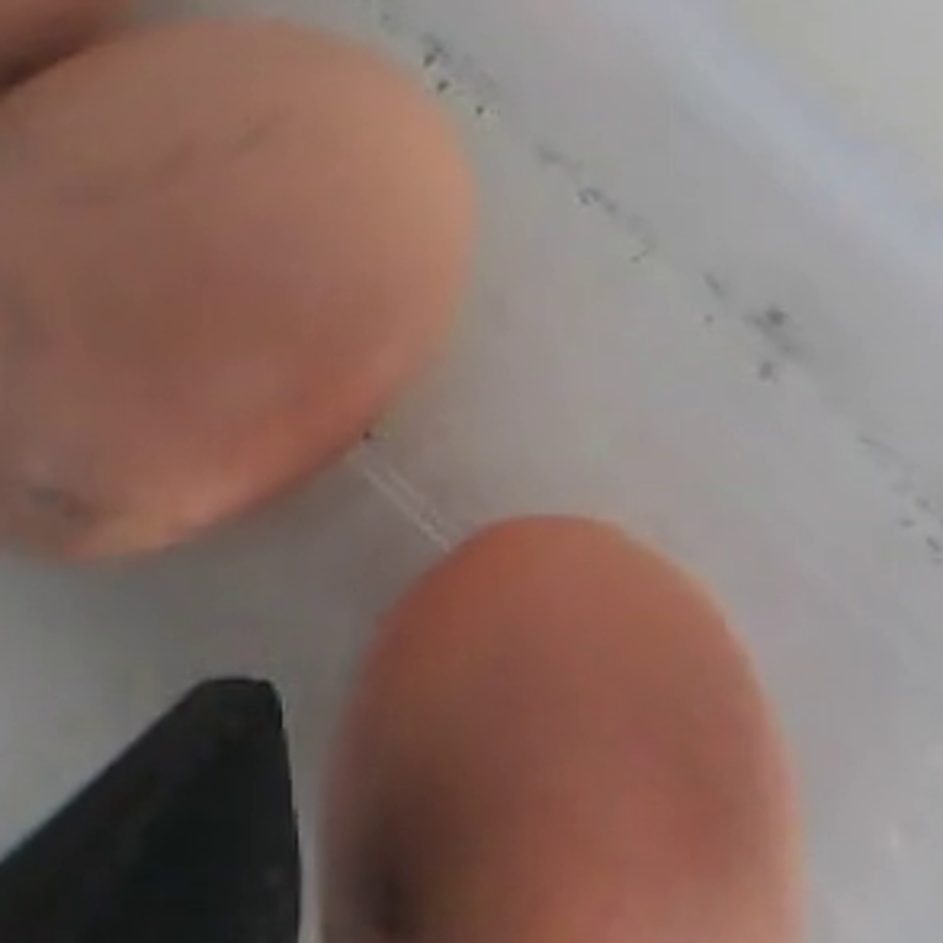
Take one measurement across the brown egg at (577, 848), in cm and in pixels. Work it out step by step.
Real size ≈ 3.9 cm
Endpoints: (325, 848), (797, 848)
Apparent size = 797 - 325 = 472 px
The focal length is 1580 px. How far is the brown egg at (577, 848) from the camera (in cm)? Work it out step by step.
Distance from the camera = focal length * real size / apparent size = 1580 * 3.9 / 472 = 13.1 cm
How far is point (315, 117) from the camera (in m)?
0.134
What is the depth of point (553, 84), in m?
0.176
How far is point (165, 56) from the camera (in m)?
0.133
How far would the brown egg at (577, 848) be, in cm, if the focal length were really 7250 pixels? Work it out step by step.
Distance from the camera = focal length * real size / apparent size = 7250 * 3.9 / 472 = 59.9 cm
